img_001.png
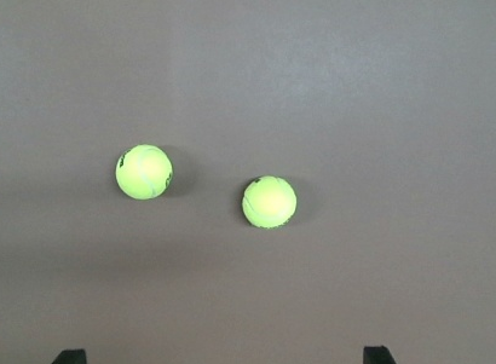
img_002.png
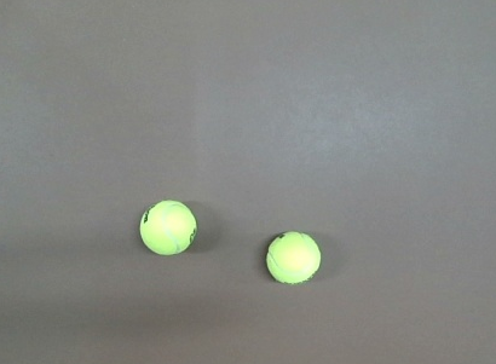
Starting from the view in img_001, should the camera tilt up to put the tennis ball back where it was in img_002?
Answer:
yes
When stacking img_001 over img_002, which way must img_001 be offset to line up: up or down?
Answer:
down
